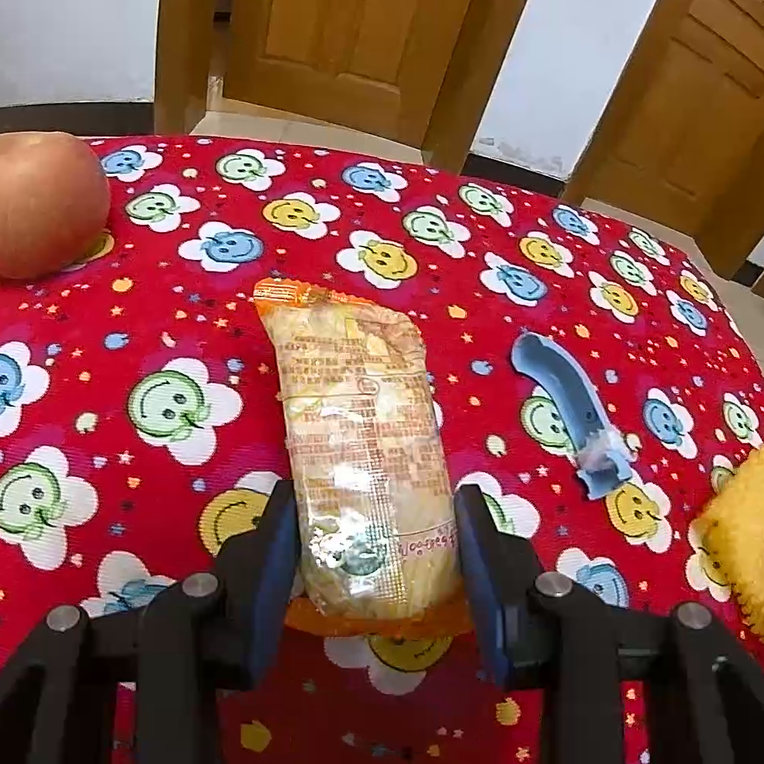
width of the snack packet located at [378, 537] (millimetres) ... 38
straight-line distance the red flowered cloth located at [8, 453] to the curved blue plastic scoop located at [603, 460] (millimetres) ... 208
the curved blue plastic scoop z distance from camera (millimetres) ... 159
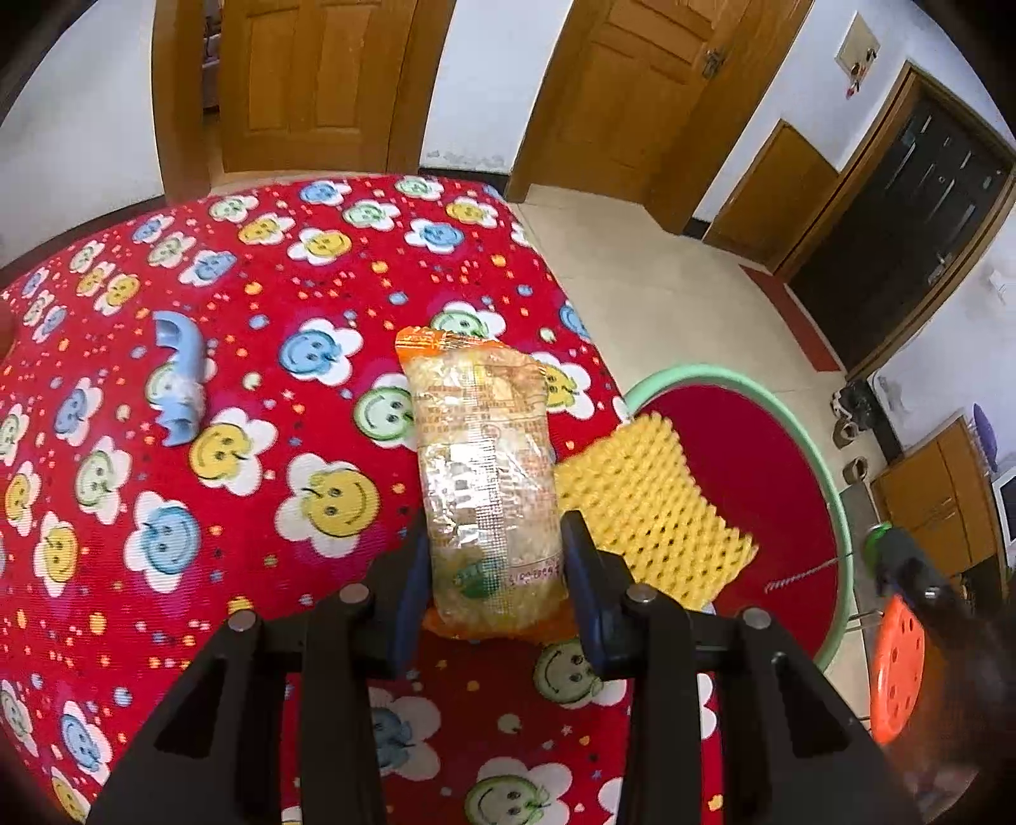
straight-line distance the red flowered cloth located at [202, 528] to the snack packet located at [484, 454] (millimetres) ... 109
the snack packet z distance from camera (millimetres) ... 102
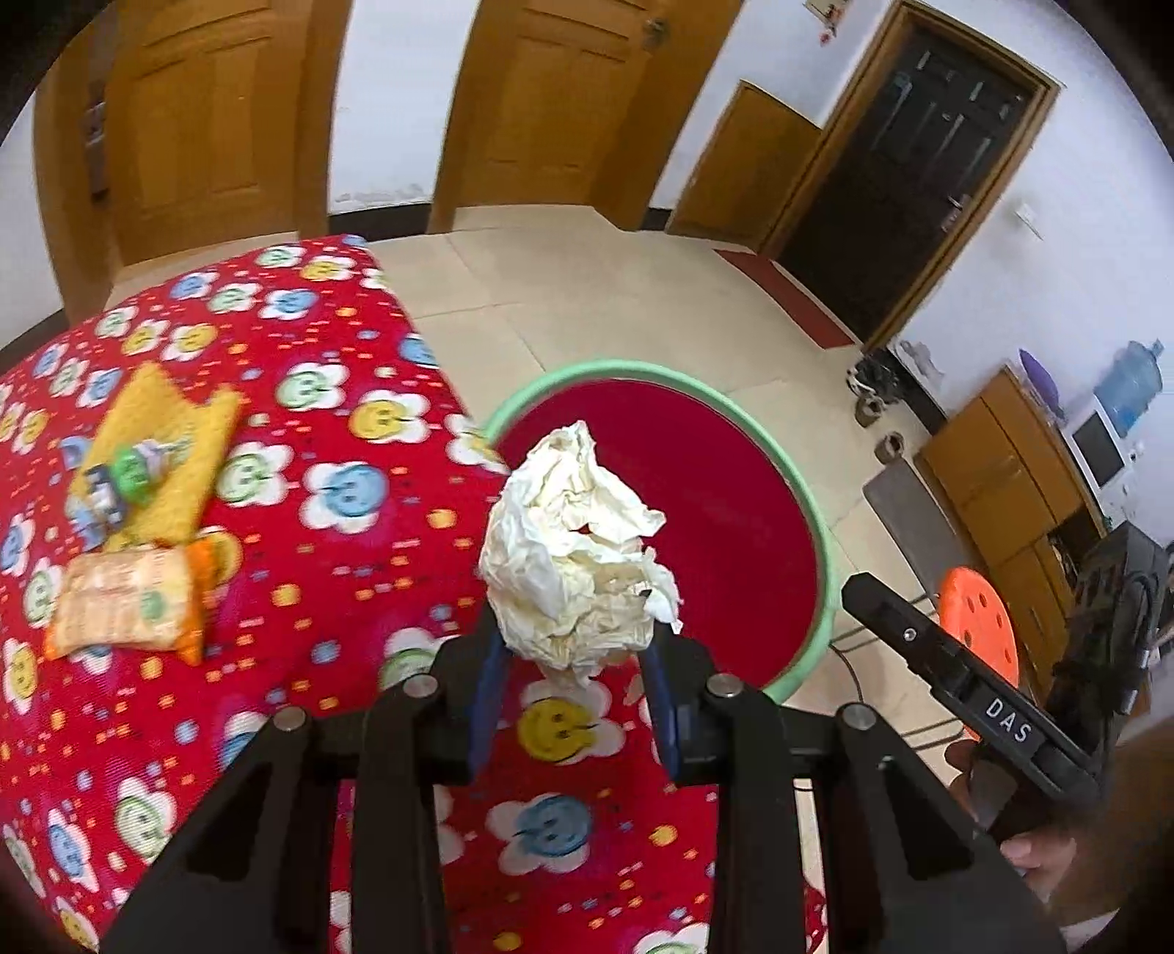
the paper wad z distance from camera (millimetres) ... 97
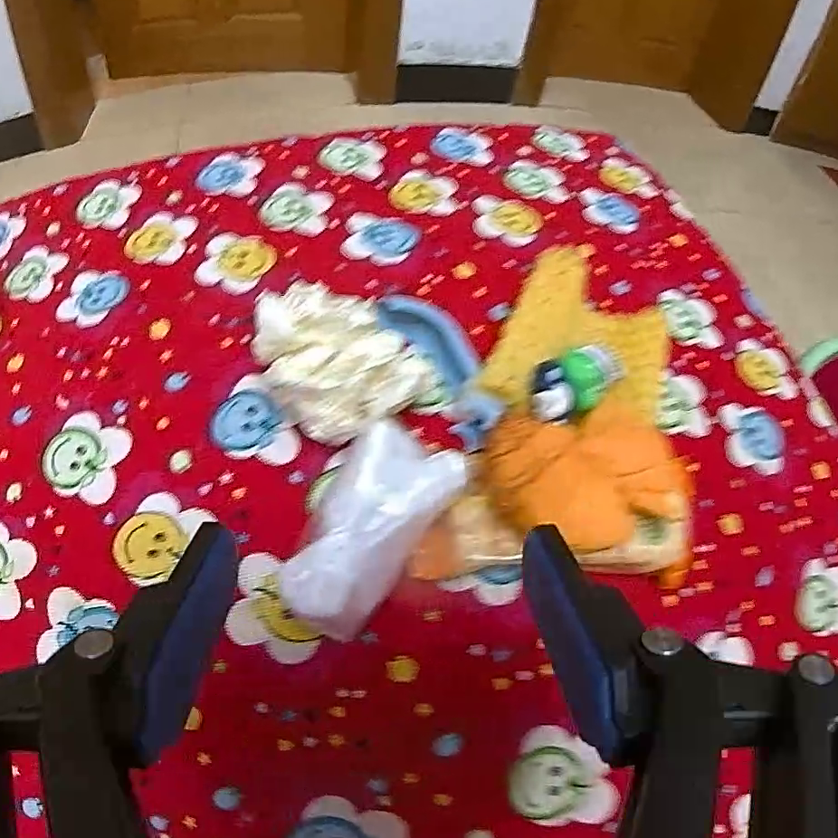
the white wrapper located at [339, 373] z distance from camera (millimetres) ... 176
